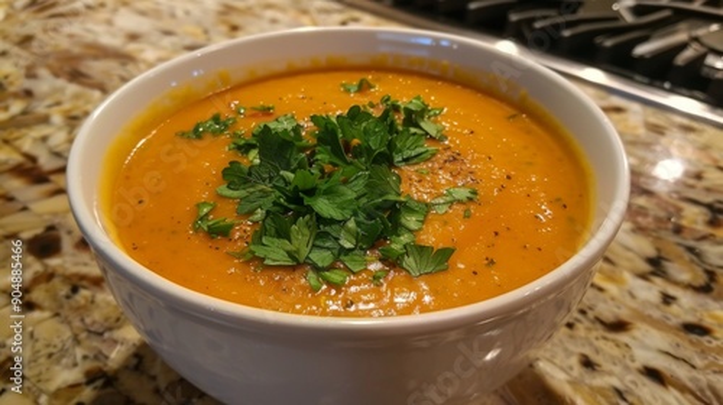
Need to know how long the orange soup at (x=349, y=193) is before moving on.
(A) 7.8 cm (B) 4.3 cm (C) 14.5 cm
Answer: C
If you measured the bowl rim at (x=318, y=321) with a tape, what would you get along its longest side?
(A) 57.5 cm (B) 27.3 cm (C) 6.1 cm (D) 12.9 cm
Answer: D
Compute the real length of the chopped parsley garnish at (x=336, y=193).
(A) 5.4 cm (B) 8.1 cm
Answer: B
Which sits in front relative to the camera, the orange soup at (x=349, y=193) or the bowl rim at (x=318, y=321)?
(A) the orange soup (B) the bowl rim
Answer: B
